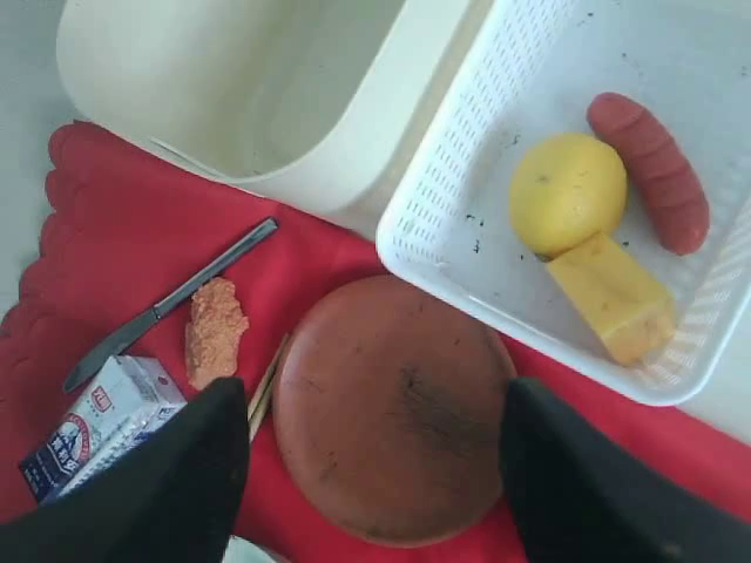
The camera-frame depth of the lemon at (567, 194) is 0.276 metres.
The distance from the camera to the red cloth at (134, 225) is 0.430 metres.
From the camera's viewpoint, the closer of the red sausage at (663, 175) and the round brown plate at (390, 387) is the red sausage.
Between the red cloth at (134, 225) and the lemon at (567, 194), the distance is 0.310 metres.
